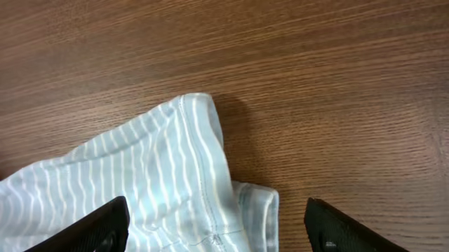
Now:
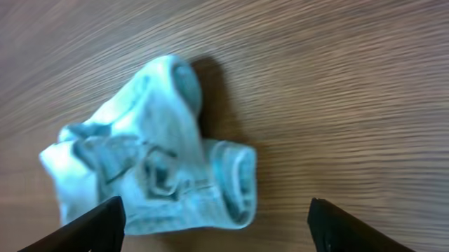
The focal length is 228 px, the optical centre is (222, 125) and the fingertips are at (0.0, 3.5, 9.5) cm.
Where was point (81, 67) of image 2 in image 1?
[30, 114]
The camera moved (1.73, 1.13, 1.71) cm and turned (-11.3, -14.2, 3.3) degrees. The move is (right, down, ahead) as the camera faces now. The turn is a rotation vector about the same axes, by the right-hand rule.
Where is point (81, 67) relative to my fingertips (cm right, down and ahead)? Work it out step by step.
In image 1: (30, 114)
Lens distortion: small
Without the rotation = (30, 114) rotated by (11.3, 14.2, -3.3) degrees = (107, 81)
Parallax in x = 107 - 81 = 26 px
Pixels from centre = 107 - 222 = -115 px
Depth = (focal length * move right - pixels from centre * move ahead) / parallax = (228 * 1.73 - (-115) * 1.71) / 26 = (394.44 - (-196.65)) / 26 = 591.09 / 26 = 22.7 cm
Right of the camera ≈ -14.2 cm
Down from the camera ≈ -5.8 cm
From the fingertips = (right, down, depth) - fingertips = (-14.2, -5.8, 22.7) - (0.0, 3.5, 9.5) = (-14.2, -9.3, 13.2) cm
Between the fingers? no
